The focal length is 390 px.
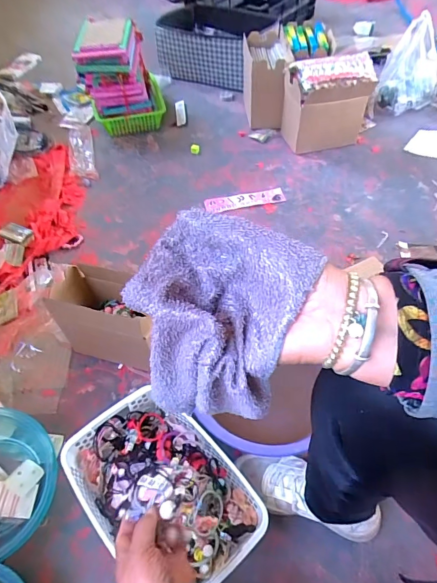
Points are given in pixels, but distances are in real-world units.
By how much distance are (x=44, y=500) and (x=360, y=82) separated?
1.289 metres

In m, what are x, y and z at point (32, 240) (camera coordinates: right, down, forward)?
(-0.496, -0.135, 1.068)

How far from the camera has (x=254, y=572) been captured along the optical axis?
587 mm

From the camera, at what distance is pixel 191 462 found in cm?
64.4

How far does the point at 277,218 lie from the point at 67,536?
2.833 feet

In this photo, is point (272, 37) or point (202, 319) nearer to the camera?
point (202, 319)

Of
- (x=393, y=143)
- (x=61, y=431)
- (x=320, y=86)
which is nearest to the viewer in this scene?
(x=61, y=431)

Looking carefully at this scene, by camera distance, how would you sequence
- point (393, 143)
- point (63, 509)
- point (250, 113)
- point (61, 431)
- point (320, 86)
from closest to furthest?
1. point (63, 509)
2. point (61, 431)
3. point (320, 86)
4. point (393, 143)
5. point (250, 113)

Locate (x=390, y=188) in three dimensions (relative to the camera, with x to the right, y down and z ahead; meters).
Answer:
(0.520, -0.309, 1.169)

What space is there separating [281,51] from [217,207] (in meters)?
0.673

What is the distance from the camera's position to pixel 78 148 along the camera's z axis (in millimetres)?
1368

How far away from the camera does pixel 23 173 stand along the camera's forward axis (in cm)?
128.2

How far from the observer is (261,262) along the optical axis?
0.821ft

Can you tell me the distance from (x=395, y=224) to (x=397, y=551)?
773 mm

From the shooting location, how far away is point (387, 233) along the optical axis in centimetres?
103.8

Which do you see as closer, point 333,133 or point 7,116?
point 7,116

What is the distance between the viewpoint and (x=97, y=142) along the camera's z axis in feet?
4.615

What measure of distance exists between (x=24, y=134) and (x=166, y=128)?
496 mm

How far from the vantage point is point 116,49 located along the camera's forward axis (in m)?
1.260

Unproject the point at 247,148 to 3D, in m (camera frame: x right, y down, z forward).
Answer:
(0.099, -0.488, 1.346)

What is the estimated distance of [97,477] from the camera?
0.642 m

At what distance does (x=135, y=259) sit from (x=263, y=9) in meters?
1.487

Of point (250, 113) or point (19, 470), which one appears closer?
point (19, 470)
